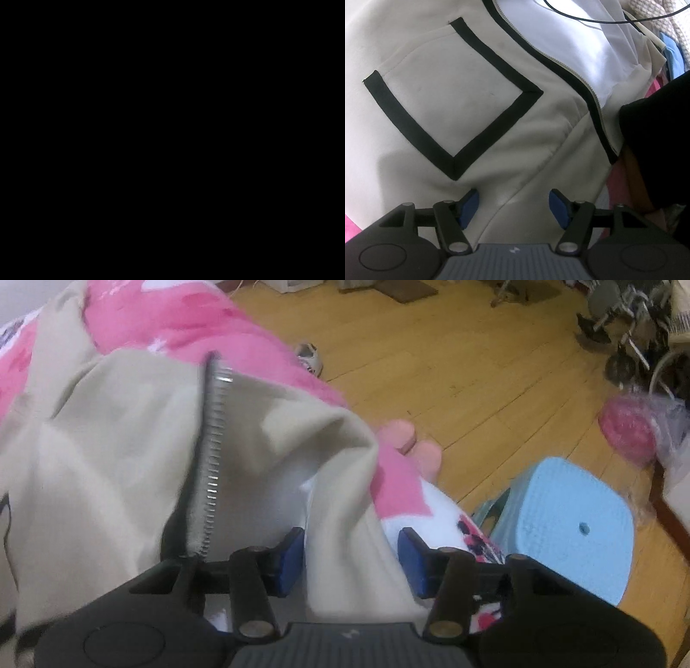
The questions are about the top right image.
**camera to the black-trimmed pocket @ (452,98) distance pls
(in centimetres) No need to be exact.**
The black-trimmed pocket @ (452,98) sits about 16 centimetres away.

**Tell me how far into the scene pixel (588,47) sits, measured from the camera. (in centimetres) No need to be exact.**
The depth is 25 centimetres.

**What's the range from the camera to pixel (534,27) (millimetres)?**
219 millimetres from the camera.

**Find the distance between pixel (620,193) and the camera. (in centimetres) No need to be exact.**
I'd say 22 centimetres.

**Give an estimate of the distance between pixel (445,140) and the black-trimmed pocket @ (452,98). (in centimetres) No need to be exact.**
It's about 4 centimetres.

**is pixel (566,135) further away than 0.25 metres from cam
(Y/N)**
N

